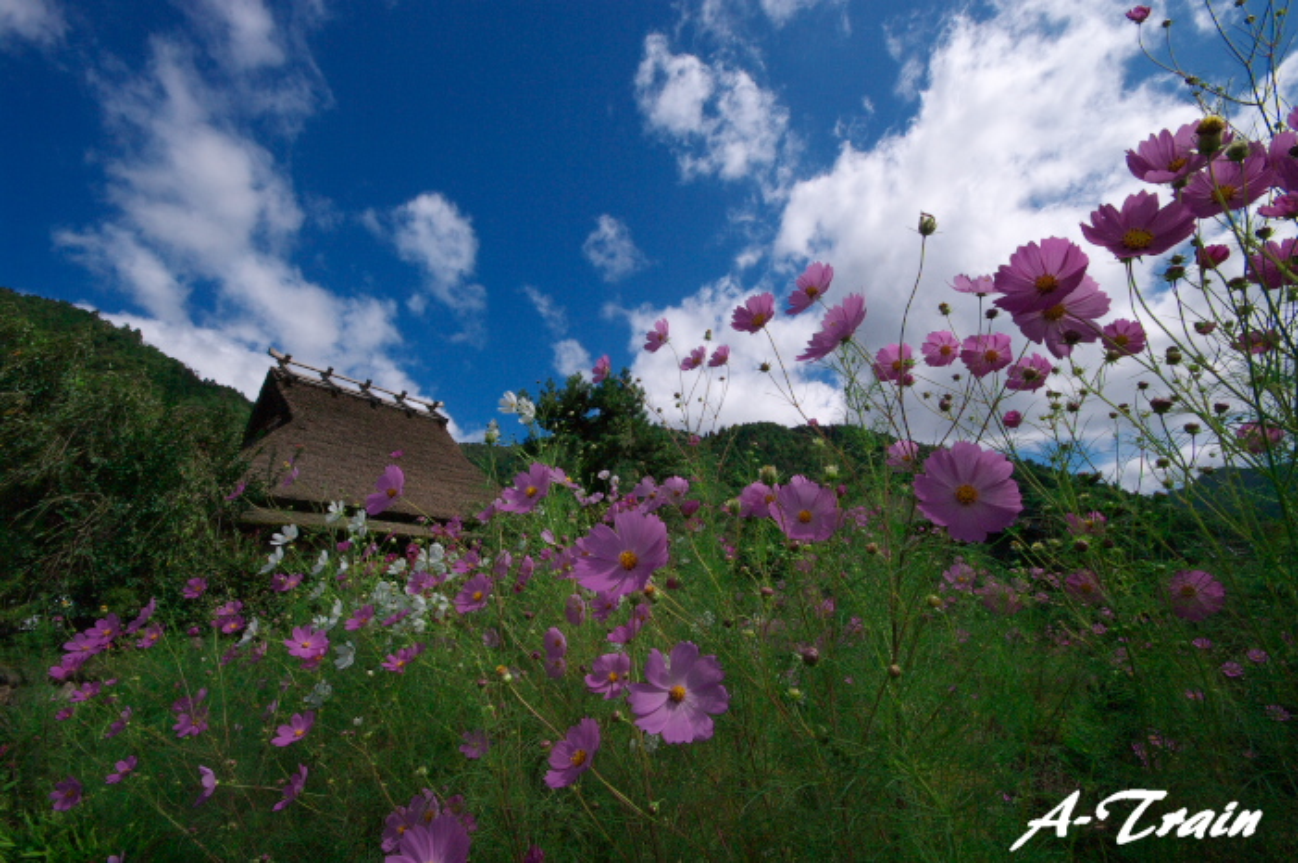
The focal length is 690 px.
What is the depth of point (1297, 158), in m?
0.460
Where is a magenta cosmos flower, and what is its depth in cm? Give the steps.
Position in the image: (1139, 226)
Edge pixels: (1082, 232), (1193, 223)
Size in pixels = sqrt((1193 - 1082)^2 + (232 - 223)^2) = 111 px
Real size: about 7.5 cm
Distance = focal length * real size / size in pixels = 690 * 7.5 / 111 = 46.6 cm
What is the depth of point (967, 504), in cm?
45.5
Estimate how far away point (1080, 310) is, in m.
0.467
